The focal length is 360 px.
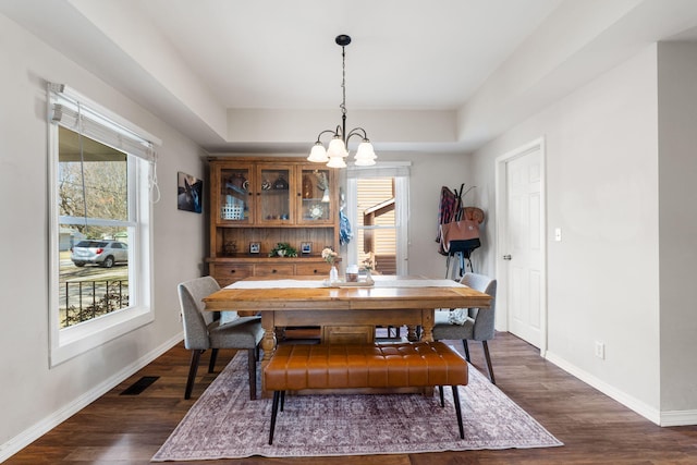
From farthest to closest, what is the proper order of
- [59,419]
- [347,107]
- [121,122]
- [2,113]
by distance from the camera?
[347,107]
[121,122]
[59,419]
[2,113]

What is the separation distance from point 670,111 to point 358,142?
289 cm

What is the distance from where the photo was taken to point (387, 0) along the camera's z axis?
7.50ft

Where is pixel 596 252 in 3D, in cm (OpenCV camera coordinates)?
(179, 14, 261)

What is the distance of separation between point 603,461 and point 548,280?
170cm

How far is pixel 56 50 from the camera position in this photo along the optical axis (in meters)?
2.14

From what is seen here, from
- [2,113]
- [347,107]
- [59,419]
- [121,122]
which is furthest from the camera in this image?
[347,107]

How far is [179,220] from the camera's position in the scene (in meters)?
3.81

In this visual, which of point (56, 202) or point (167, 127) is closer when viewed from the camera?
point (56, 202)

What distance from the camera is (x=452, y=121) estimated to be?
170 inches

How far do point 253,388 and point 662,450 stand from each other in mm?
2314

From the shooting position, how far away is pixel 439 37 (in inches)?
107

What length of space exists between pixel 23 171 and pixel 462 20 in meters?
2.83

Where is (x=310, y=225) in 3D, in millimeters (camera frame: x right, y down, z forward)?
(-476, -83, 4566)

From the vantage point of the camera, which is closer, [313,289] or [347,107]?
[313,289]

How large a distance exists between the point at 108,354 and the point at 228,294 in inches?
44.2

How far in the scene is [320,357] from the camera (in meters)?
2.03

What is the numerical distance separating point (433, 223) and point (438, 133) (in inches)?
48.9

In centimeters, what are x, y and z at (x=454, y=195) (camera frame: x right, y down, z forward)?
(140, -49, 476)

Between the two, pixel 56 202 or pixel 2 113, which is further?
pixel 56 202

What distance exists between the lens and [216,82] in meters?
3.49

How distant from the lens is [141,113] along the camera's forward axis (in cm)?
305

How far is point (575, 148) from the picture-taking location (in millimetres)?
2828
